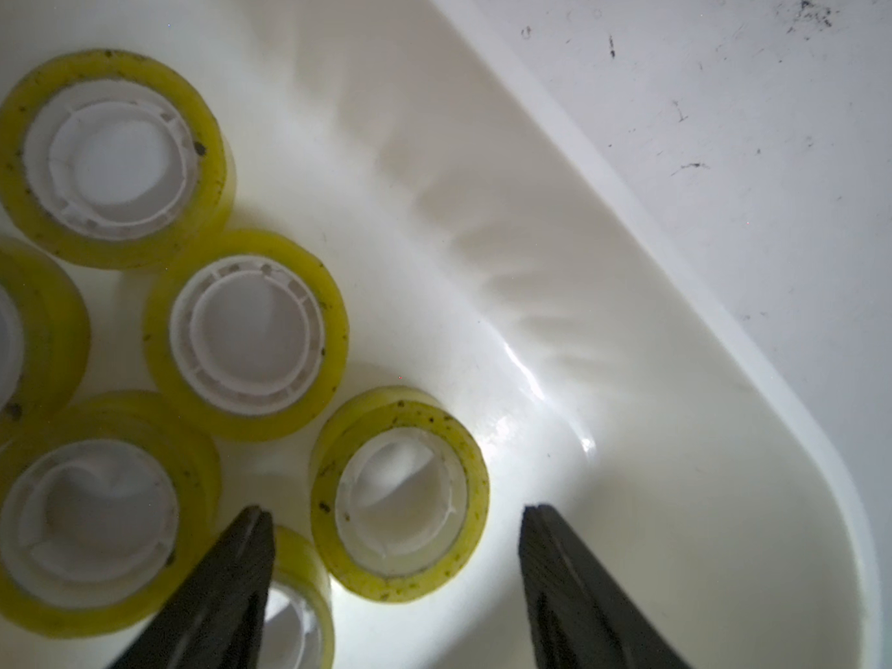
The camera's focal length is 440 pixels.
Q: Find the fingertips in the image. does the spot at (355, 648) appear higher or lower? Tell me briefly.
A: In the image, the spot at (355, 648) appears lower than the fingertips.
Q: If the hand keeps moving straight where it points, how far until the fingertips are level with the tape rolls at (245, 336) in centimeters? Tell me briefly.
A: Still 3.3 cm.
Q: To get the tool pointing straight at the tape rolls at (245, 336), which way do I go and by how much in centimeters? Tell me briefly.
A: I'd say 4.1 cm to the left and 2.4 cm up.
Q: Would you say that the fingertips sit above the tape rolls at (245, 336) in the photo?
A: No.
